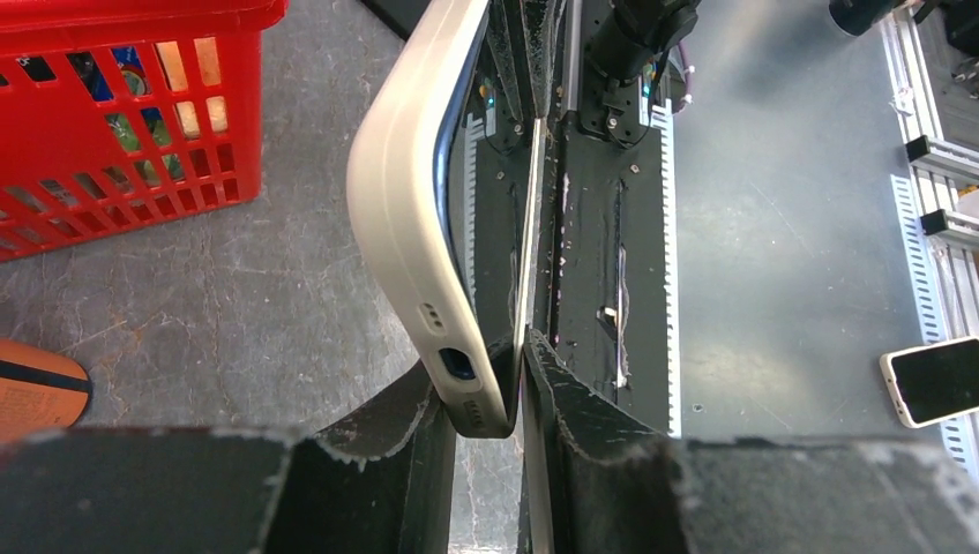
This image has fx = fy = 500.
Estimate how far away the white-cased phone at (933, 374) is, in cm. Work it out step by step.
Actual size ~ 8.3 cm
Edge pixels: (927, 345), (944, 420)
Size in pixels = sqrt((944 - 927)**2 + (420 - 345)**2) = 77 px
Distance from the camera = focal length * actual size / size in pixels = 500 * 8.3 / 77 = 53.9 cm
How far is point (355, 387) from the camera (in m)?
0.384
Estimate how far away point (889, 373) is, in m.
0.539
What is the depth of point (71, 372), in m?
0.307
